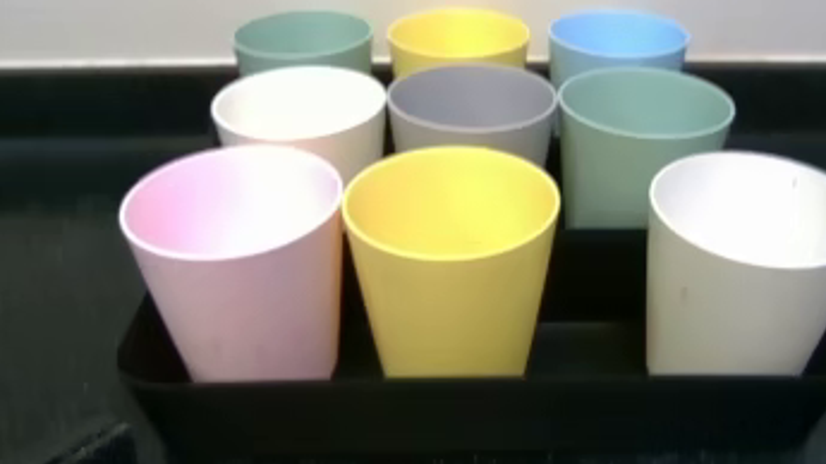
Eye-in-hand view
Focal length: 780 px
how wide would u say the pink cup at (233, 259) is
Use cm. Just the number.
6.5
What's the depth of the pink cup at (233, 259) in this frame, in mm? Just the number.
235
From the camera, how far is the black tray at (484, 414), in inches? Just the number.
10.7
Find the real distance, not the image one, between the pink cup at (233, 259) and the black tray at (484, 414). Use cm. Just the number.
10.1
